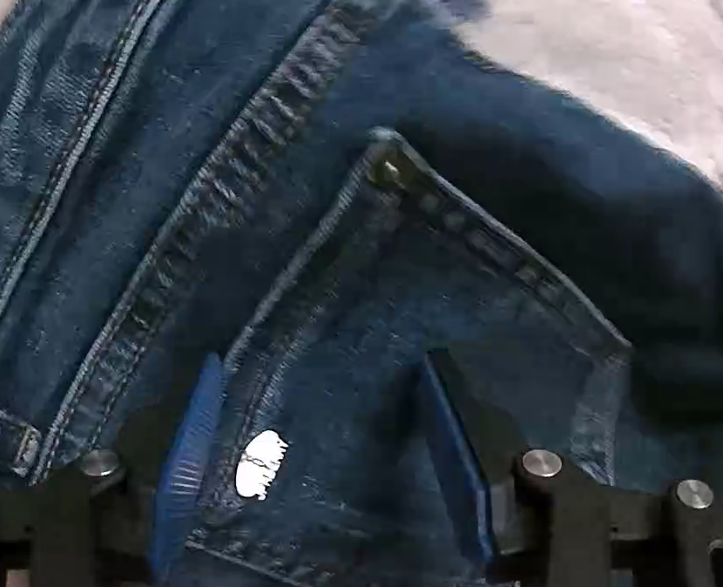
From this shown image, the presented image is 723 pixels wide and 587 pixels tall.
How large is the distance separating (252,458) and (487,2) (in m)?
0.137

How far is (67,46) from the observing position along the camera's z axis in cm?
9.9

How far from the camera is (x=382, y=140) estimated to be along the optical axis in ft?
0.373

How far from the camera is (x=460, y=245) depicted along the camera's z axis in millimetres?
122

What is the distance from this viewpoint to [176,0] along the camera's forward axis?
0.345 feet

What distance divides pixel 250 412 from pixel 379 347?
0.033m

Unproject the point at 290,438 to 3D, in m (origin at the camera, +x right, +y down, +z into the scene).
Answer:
(-0.016, 0.034, 0.120)

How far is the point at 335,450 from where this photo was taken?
12.1 centimetres

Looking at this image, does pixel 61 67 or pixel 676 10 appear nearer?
pixel 61 67

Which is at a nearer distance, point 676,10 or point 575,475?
point 575,475

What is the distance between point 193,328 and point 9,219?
0.050 m

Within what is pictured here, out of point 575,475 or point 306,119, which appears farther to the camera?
point 306,119

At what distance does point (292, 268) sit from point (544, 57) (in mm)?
98

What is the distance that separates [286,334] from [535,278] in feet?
0.203

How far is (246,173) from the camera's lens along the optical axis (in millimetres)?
110

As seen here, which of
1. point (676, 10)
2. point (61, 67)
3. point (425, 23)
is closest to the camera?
point (61, 67)

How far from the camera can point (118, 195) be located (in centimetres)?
10.6

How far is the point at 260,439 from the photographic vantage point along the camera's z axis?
0.118 metres

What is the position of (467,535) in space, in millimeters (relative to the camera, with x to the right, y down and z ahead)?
(17, 39, 79)

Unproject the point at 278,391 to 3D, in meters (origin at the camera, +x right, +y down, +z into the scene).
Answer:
(-0.018, 0.022, 0.119)

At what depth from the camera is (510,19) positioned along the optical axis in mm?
137

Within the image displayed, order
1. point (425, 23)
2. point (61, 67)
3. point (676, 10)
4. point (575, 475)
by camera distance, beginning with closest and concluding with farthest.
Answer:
1. point (575, 475)
2. point (61, 67)
3. point (425, 23)
4. point (676, 10)

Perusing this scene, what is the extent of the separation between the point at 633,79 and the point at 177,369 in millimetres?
159
